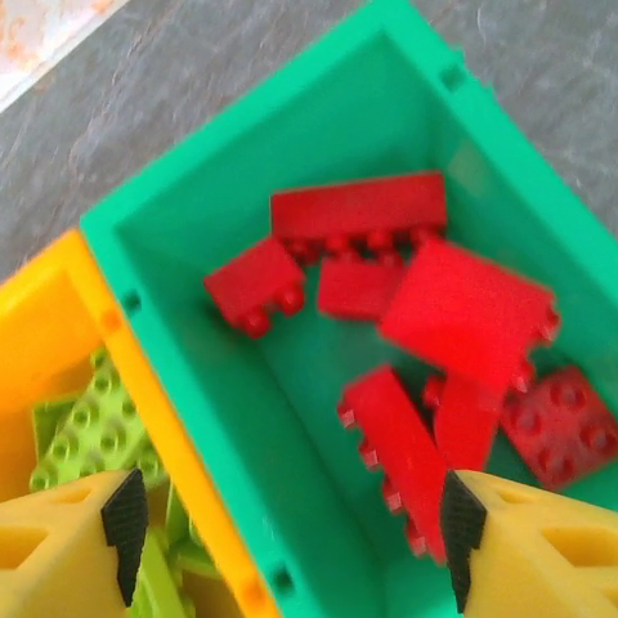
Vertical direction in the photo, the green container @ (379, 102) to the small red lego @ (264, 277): down.
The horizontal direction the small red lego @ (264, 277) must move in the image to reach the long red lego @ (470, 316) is right.
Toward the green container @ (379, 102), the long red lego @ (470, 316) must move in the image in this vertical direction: up.
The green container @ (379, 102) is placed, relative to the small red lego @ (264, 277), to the right in this shot.
